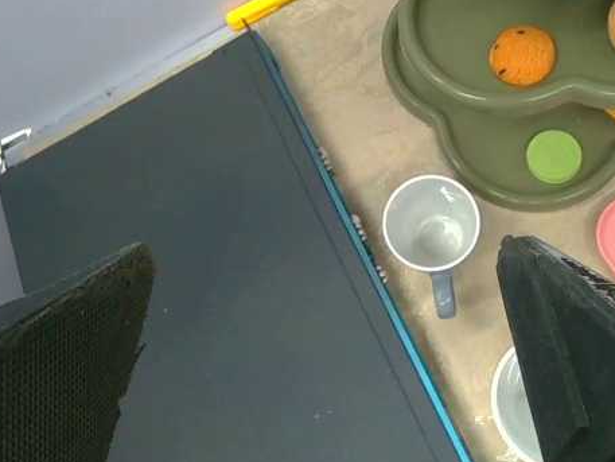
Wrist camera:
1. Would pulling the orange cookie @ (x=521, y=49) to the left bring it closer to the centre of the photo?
yes
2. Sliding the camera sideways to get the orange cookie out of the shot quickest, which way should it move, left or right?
left
